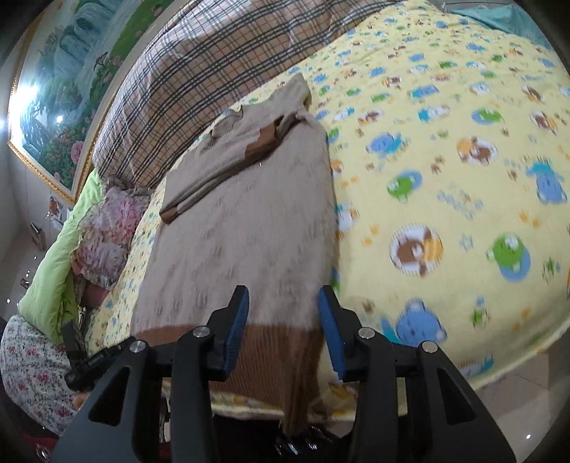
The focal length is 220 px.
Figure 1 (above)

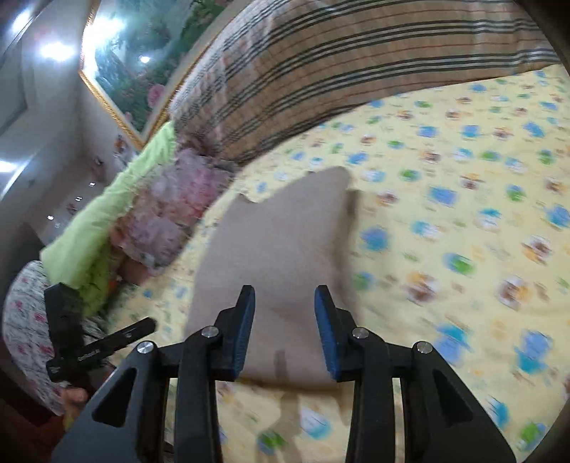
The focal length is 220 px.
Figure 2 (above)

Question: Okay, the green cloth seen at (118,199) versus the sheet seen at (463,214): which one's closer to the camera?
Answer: The sheet.

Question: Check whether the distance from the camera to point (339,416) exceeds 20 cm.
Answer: No.

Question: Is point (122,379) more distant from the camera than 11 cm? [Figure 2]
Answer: No.

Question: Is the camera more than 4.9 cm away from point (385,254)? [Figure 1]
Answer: Yes.

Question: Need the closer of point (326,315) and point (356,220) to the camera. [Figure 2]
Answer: Point (326,315).

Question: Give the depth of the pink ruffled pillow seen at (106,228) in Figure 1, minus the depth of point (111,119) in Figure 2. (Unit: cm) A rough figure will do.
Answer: -45 cm.

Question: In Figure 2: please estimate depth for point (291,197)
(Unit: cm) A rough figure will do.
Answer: About 29 cm.

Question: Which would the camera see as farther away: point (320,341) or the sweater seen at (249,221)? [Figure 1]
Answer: The sweater seen at (249,221).

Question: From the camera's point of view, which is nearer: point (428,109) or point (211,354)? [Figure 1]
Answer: Point (211,354).

